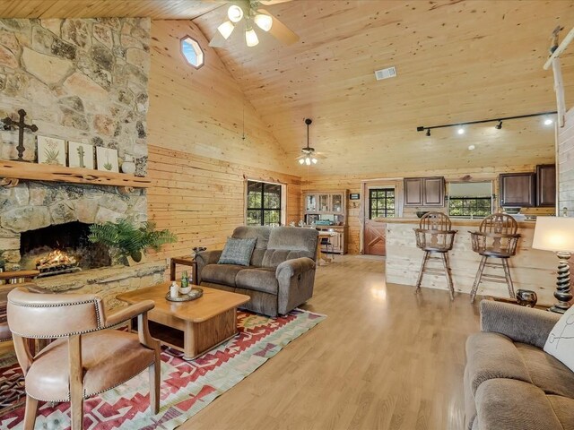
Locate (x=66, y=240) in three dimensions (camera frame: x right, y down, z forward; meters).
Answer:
(-2.79, 0.32, 3.66)

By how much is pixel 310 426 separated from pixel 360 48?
4736mm

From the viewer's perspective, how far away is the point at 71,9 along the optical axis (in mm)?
3129

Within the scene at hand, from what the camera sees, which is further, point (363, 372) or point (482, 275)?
point (482, 275)

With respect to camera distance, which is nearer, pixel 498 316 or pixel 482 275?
pixel 498 316

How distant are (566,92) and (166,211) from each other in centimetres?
648

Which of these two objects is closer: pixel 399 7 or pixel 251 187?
pixel 399 7

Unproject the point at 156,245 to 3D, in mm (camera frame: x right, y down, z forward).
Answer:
(-1885, 447, 4168)

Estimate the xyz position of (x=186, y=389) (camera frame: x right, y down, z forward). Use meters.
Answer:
(-0.70, 1.22, 2.02)

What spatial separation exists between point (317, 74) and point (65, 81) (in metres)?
3.64

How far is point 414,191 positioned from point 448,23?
13.6 feet

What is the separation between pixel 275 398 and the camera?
1.94 metres

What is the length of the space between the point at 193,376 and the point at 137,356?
2.43 feet

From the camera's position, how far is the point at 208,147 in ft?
18.1

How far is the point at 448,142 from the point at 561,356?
546 cm

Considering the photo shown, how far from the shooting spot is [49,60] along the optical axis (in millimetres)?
3223

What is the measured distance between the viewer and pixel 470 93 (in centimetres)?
476

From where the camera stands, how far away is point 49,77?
10.6 feet

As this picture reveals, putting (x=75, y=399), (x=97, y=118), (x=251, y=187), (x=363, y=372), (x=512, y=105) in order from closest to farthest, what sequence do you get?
(x=75, y=399)
(x=363, y=372)
(x=97, y=118)
(x=512, y=105)
(x=251, y=187)

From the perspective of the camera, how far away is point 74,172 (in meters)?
3.34

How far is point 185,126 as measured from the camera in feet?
16.4

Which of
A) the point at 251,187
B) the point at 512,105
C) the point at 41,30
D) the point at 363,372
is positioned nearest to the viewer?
the point at 363,372

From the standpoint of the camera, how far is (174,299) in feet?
8.78
